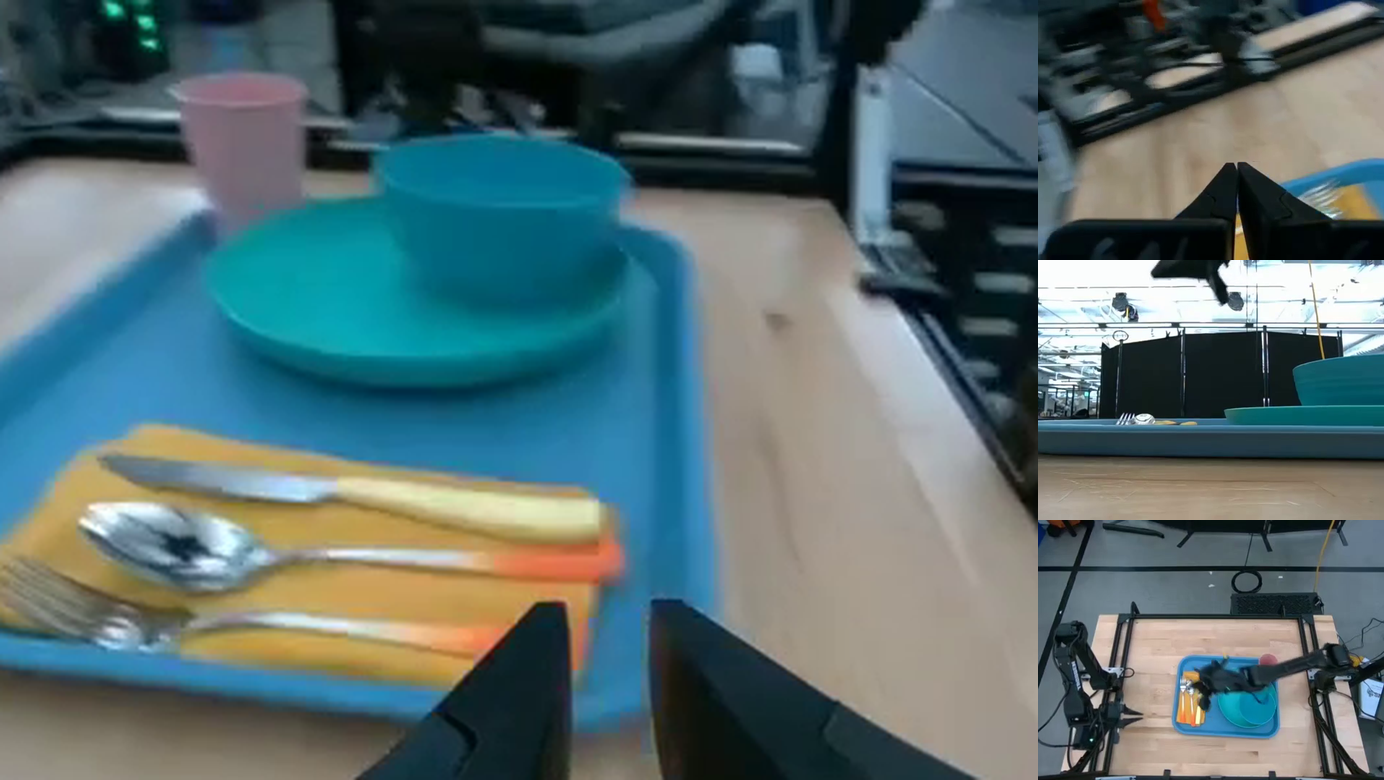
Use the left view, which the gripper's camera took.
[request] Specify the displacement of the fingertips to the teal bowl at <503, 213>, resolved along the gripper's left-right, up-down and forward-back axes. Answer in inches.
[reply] 0.9 inches to the left, 1.4 inches up, 14.5 inches forward
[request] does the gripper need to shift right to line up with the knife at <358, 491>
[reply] no
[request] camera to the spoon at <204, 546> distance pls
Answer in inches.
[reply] 12.4 inches
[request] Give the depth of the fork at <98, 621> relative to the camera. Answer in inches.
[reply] 11.6 inches
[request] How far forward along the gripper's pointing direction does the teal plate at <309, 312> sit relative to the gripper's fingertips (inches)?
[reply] 16.1 inches
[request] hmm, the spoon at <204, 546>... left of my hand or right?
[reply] left
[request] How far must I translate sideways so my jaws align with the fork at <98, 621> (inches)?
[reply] 6.3 inches to the left
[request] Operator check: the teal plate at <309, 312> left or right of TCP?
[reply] left
